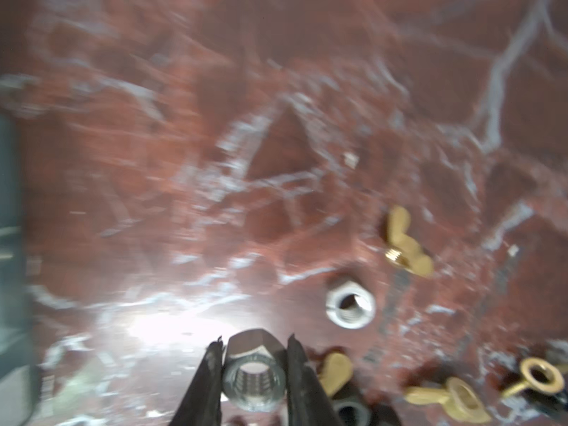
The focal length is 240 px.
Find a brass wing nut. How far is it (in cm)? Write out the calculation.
Location: (405, 255)
Endpoints: (388, 216), (416, 274)
Apparent size = sqrt((416 - 388)^2 + (274 - 216)^2) = 64 px
Real size ≈ 3.4 cm
Depth = focal length * real size / apparent size = 240 * 3.4 / 64 = 12.8 cm
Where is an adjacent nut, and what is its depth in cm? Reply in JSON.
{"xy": [254, 376], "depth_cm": 8.9}
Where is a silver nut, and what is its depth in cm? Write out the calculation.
Location: (350, 302)
Endpoints: (334, 322), (363, 287)
Apparent size = sqrt((363 - 334)^2 + (322 - 287)^2) = 45 px
Real size ≈ 2.7 cm
Depth = focal length * real size / apparent size = 240 * 2.7 / 45 = 14.4 cm
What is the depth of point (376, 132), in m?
0.130
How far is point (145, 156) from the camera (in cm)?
14.2
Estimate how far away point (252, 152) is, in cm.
13.7
